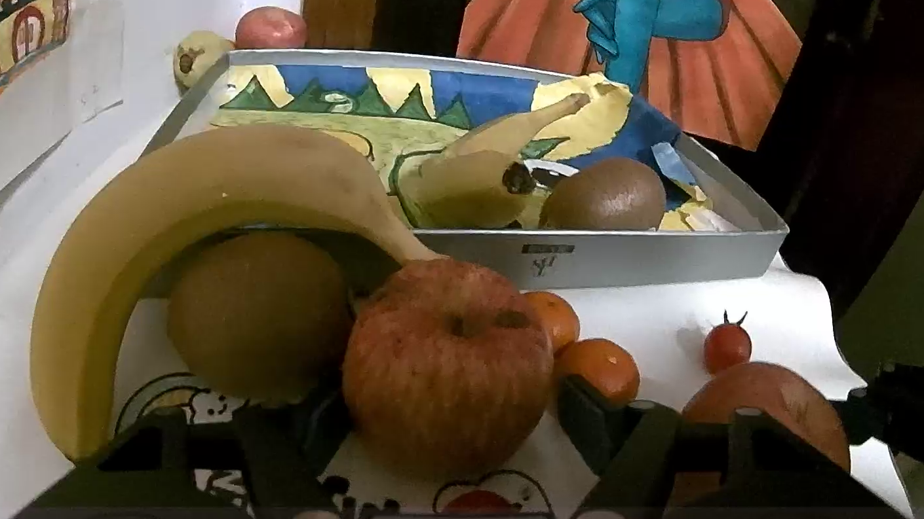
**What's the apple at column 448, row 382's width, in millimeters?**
Looks like 57 millimeters.

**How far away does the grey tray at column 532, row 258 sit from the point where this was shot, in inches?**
Estimated at 8.0 inches.

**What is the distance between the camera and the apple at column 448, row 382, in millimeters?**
Somewhere near 116 millimeters.

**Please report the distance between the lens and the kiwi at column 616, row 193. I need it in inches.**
Somewhere near 8.2 inches.

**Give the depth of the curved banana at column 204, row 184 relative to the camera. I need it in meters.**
Maybe 0.140 meters.

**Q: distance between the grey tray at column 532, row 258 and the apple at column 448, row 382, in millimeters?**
Somewhere around 98 millimeters.

